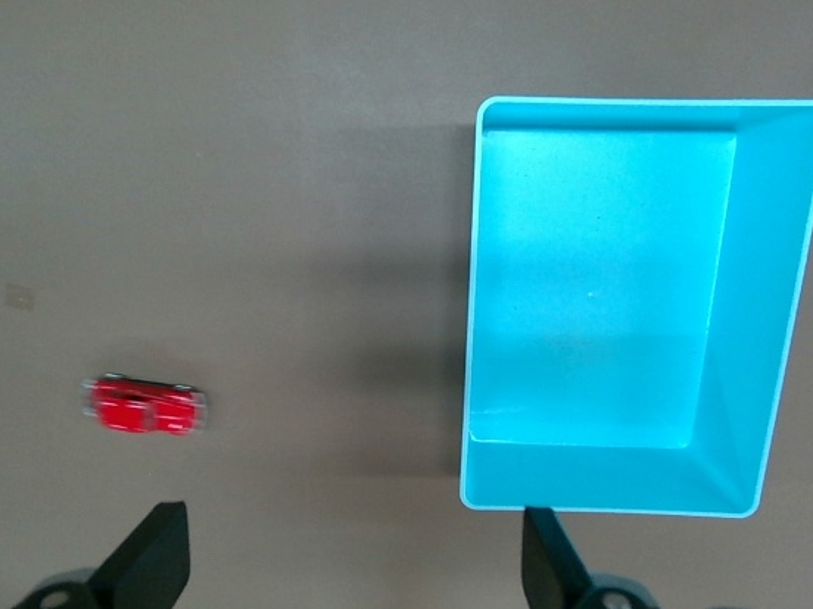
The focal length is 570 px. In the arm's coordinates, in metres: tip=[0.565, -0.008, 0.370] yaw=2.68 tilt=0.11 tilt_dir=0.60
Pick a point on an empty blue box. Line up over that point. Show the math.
Empty blue box: pixel (756, 400)
Where the gripper would land: (404, 293)
Gap right in the picture ~ 0.282 m
Gap up in the picture ~ -0.074 m
Picture right, in the arm's axes = (cos(yaw), sin(yaw)) = (cos(2.68), sin(2.68)) = (-0.895, 0.445)
Picture up, in the arm's axes = (-sin(yaw), cos(yaw)) = (-0.445, -0.895)
Move = gap right * picture right + gap up * picture up = 0.282 * (-0.895, 0.445) + (-0.074) * (-0.445, -0.895) = (-0.219, 0.192) m
Goal = tip + move = (0.565, -0.008) + (-0.219, 0.192) = (0.346, 0.184) m
Distance to move = sqrt((-0.219)**2 + 0.192**2) = 0.291 m
Already lined up (within 0.02 m)? 0.291 >= 0.02, so no
